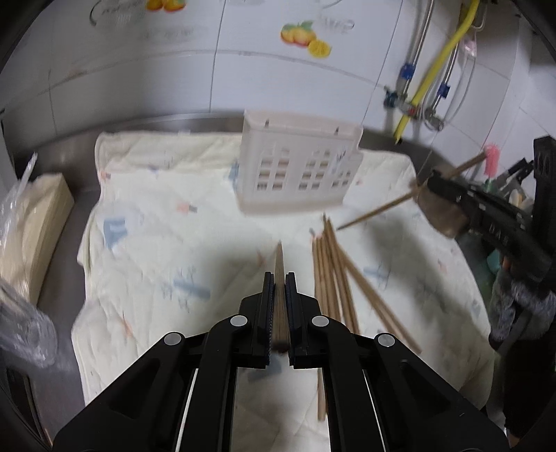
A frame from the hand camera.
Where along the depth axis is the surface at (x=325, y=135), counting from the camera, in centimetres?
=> I'd say 25.0 centimetres.
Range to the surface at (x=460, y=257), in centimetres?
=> 36.3 centimetres from the camera.
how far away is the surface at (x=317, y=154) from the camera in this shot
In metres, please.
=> It's roughly 0.272 metres from the lens.
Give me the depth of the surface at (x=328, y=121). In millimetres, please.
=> Around 309 millimetres.
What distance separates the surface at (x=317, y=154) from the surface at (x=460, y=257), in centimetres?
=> It's about 41.7 centimetres.
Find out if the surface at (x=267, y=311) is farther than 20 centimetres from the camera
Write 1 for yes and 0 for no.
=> 0
